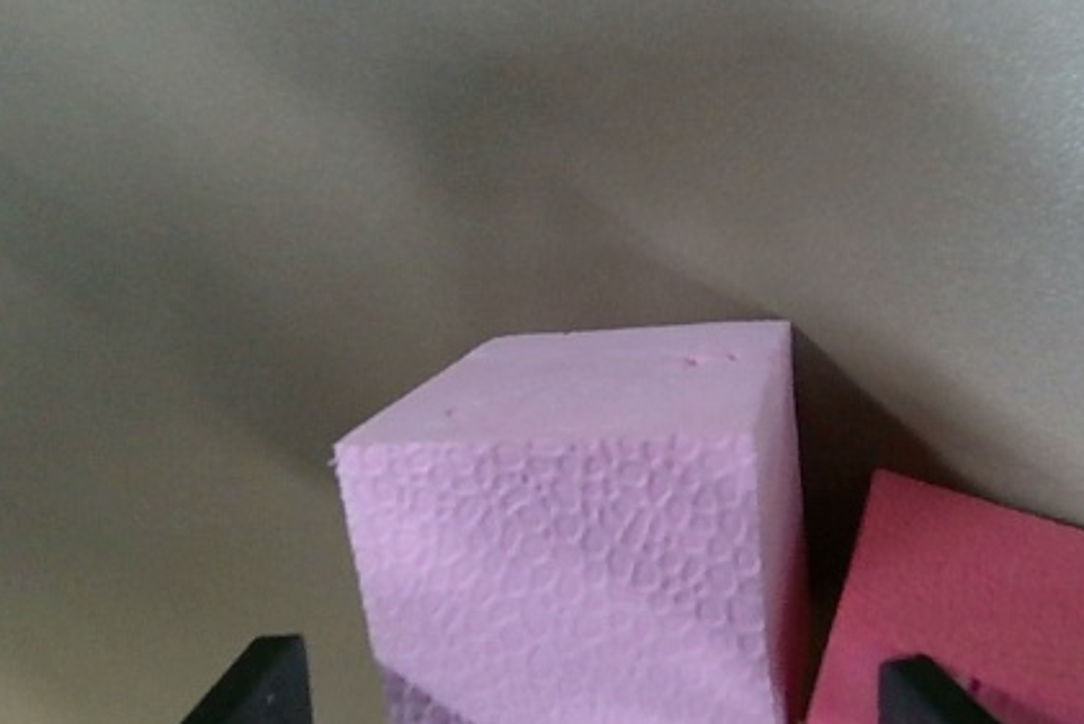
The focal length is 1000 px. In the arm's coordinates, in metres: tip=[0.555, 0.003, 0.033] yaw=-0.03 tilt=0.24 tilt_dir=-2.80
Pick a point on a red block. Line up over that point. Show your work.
Red block: pixel (1028, 655)
Where the gripper would land: (604, 647)
Error right in the image ≈ 0.065 m
Error up in the image ≈ 0.013 m
Image right, in the arm's axes = (cos(yaw), sin(yaw)) = (cos(-0.03), sin(-0.03)) = (1.000, -0.030)
Image up, in the arm's axes = (-sin(yaw), cos(yaw)) = (0.030, 1.000)
Move = error right · image right + error up · image up = 0.065 · (1.000, -0.030) + 0.013 · (0.030, 1.000) = (0.065, 0.011) m
Target = tip + move = (0.555, 0.003) + (0.065, 0.011) = (0.620, 0.014) m
Distance to move = √(0.065² + 0.011²) = 0.066 m
Lined up already (within 0.02 m)? 0.066 ≥ 0.02, so no
